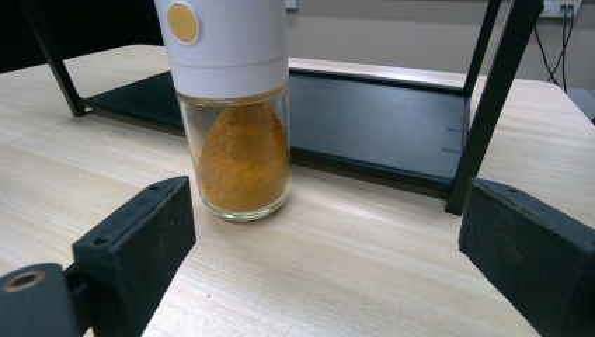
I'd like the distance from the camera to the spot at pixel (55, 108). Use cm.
44.4 centimetres or so.
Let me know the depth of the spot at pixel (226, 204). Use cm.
It's 23.1 centimetres away.
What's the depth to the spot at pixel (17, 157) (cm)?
About 32.5 centimetres.
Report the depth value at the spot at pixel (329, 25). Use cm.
The camera is 156.6 centimetres from the spot at pixel (329, 25).
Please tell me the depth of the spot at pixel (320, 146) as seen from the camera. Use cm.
Roughly 32.0 centimetres.
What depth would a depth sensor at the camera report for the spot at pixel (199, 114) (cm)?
19.7 centimetres or so.
